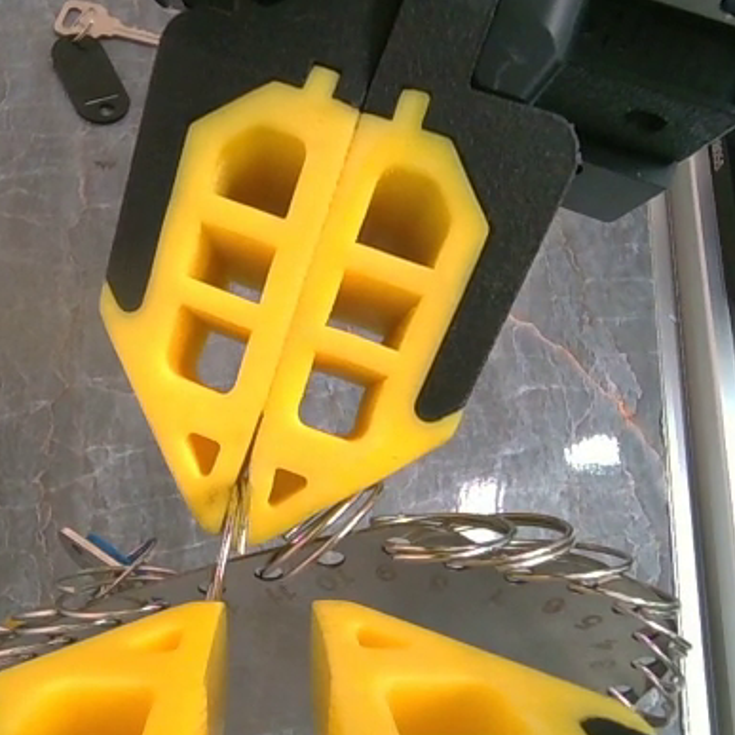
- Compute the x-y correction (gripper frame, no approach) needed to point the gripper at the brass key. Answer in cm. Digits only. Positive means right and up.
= [-8.2, +6.4]
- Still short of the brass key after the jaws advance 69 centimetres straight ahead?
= no
